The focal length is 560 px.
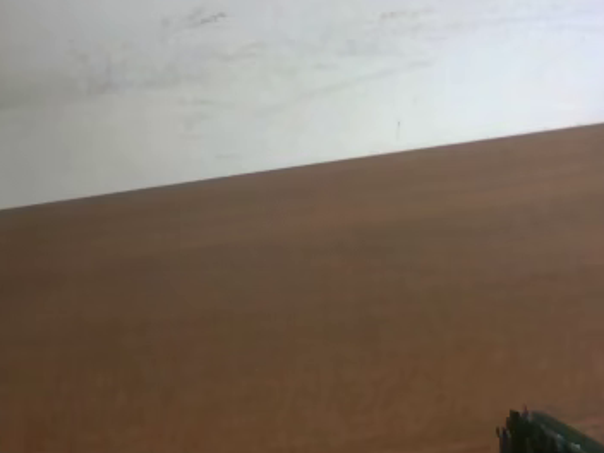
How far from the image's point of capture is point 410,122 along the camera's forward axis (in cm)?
61.3

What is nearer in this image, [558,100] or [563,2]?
[563,2]

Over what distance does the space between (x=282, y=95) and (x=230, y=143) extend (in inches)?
3.01

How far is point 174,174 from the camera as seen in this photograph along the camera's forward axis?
0.62m

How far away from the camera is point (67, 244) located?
0.53 metres

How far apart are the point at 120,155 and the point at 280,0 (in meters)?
0.23

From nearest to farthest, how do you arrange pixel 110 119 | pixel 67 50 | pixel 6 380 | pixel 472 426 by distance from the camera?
1. pixel 472 426
2. pixel 6 380
3. pixel 67 50
4. pixel 110 119

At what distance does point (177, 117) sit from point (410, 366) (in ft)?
1.23

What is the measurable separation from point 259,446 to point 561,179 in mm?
382

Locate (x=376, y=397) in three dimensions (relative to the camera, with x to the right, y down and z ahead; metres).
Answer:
(0.042, 0.099, 0.325)

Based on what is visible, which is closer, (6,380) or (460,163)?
(6,380)

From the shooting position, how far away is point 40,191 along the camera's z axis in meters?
0.62

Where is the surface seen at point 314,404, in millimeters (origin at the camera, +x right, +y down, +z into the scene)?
(7, 104, 325)

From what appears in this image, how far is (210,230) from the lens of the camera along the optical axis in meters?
0.52

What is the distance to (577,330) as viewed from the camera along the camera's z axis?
14.06 inches

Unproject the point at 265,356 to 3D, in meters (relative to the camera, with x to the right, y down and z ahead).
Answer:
(-0.025, 0.085, 0.365)

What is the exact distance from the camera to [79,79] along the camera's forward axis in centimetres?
56.3

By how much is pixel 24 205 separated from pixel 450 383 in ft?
1.70

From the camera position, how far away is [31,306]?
1.463 ft

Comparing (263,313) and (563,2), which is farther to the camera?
(563,2)

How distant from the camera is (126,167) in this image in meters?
0.61

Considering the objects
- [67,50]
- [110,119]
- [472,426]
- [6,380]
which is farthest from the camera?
[110,119]

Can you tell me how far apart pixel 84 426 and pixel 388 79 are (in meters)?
0.44
